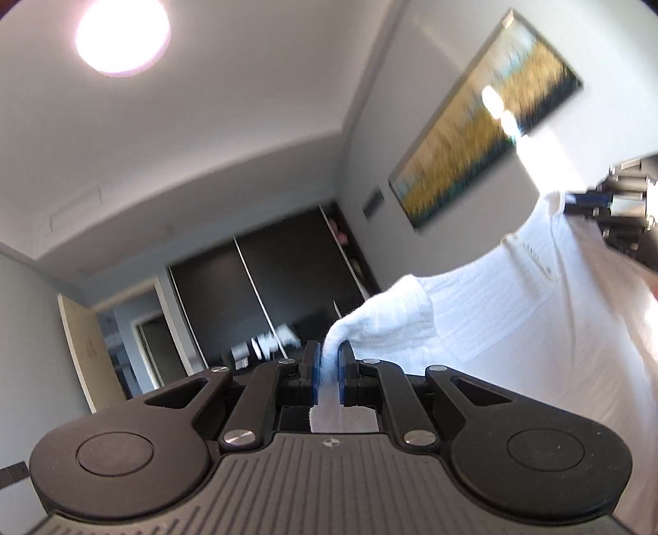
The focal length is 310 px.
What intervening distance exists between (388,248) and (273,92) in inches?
56.61

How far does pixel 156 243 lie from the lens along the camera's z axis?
7.786ft

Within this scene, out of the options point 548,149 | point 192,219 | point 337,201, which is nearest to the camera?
point 548,149

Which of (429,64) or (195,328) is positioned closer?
(429,64)

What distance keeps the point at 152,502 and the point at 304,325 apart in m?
2.66

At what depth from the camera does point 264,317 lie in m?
2.62

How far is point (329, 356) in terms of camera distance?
138 millimetres

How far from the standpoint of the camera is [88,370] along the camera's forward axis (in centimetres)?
169.3

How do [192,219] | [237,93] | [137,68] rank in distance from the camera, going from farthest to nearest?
[192,219] > [237,93] > [137,68]

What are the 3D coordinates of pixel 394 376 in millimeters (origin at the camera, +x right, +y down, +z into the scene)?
(19, 32, 92)

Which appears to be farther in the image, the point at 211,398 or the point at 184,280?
the point at 184,280

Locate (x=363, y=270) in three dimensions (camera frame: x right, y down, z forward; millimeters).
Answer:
(282, -39, 2919)

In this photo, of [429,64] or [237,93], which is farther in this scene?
[237,93]

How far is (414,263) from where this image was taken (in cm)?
214.1

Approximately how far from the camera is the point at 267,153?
2.00 metres

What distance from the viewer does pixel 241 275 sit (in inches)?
105.24

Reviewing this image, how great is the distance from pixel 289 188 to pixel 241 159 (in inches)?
30.39

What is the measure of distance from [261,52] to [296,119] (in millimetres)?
684

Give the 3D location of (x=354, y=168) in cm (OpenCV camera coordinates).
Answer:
(16.2, -85.2, 236.3)

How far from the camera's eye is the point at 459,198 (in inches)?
56.71

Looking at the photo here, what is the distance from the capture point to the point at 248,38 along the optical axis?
1.21 m

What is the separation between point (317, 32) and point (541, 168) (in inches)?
53.52

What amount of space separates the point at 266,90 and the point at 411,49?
933mm
